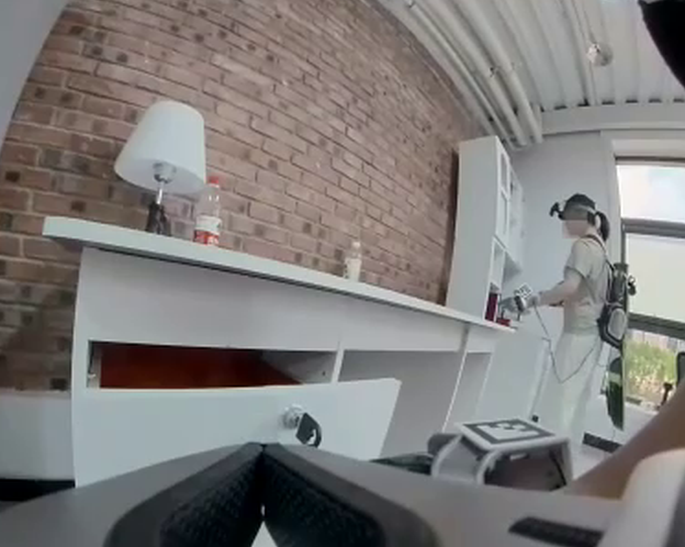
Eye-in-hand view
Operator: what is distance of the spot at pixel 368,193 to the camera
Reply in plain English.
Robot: Depth: 129.1 cm.
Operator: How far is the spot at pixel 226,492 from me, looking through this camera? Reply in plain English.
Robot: Maybe 6.4 cm.
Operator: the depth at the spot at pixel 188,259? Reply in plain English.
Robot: 18.3 cm from the camera.
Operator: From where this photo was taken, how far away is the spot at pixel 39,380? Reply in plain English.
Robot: About 39.0 cm from the camera.
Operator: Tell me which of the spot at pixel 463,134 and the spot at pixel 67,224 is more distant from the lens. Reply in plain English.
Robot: It would be the spot at pixel 463,134.
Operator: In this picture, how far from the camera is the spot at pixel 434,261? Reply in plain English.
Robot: The depth is 179.5 cm.
